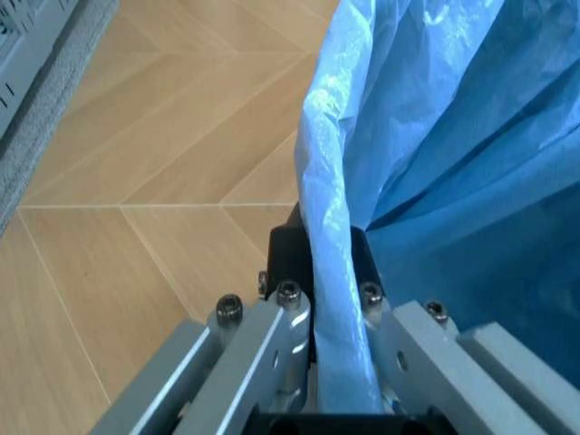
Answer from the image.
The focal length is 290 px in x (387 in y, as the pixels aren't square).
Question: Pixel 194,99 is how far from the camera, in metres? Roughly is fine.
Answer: 0.71 metres.

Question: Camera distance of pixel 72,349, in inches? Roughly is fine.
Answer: 17 inches.

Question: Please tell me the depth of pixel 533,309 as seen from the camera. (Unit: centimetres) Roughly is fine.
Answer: 18 centimetres.

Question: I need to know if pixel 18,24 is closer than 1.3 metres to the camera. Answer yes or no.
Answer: Yes.

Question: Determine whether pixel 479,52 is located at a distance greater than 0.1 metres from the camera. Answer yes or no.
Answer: Yes.

